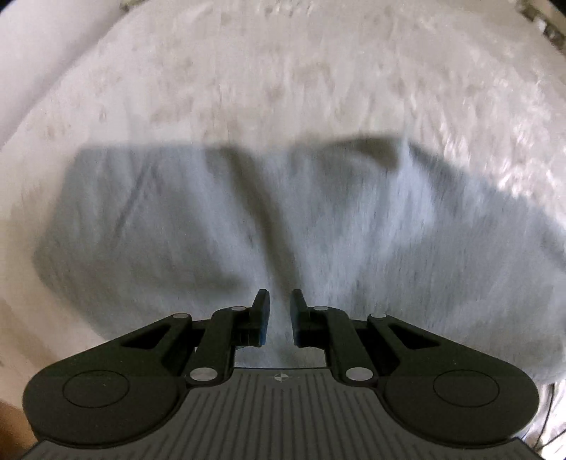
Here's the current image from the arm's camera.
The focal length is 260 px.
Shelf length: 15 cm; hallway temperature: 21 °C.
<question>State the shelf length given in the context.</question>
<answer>The shelf length is 15 cm.</answer>
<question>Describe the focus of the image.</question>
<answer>Slightly soft and blurry</answer>
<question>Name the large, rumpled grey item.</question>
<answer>A piece of grey cloth</answer>
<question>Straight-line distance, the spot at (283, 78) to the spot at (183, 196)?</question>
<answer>7.4 inches</answer>
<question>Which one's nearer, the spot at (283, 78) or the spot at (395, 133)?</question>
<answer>the spot at (395, 133)</answer>
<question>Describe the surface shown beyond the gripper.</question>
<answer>It is a pale, light-coloured surface with a faint mottled pattern.</answer>
